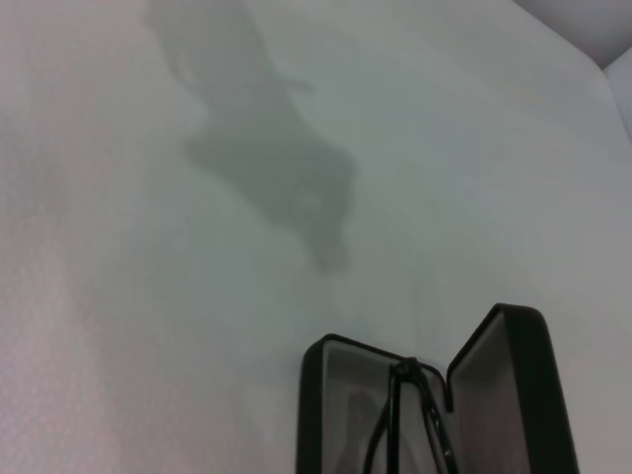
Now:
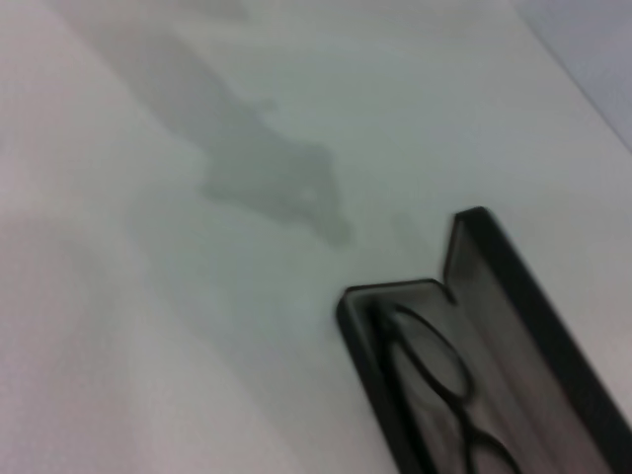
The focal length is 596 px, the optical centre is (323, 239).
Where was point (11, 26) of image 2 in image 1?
out of view
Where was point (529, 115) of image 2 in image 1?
[604, 234]
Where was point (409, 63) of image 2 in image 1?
[499, 123]
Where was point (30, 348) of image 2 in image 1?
out of view
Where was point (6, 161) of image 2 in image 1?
out of view
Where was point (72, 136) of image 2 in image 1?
[90, 34]
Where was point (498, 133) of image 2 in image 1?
[566, 240]
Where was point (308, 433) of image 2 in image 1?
out of view
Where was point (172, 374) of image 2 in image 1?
[63, 383]
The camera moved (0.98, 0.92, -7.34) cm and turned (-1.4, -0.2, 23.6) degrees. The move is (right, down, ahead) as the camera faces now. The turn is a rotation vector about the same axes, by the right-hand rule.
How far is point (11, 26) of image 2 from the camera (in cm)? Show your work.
Match in image 1: out of view, so can't triangulate
Estimated depth ~ 37.3 cm
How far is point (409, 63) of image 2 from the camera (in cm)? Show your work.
Match in image 1: (499, 123)
Lens distortion: small
Without the rotation = (499, 123) rotated by (1.4, 0.2, -23.6) degrees = (438, 46)
Parallax in x = 438 - 409 = 29 px
Pixels from centre = 438 - 323 = 115 px
Depth = (focal length * move right - pixels from centre * move ahead) / parallax = (596 * 0.98 - 115 * (-7.34)) / 29 = (584.08 - (-844.1)) / 29 = 1428.18 / 29 = 49.2 cm
